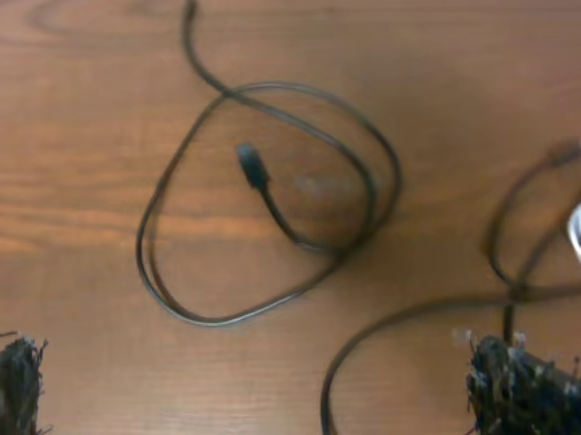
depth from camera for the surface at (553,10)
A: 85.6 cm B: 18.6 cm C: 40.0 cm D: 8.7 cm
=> C
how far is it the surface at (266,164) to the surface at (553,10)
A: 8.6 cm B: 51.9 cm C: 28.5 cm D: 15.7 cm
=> C
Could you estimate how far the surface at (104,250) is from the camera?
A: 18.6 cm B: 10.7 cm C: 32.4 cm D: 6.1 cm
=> C
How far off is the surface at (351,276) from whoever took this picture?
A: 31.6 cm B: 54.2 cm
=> A
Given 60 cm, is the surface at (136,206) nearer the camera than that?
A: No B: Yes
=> B
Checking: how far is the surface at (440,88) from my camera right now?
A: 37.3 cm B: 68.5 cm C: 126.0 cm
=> A
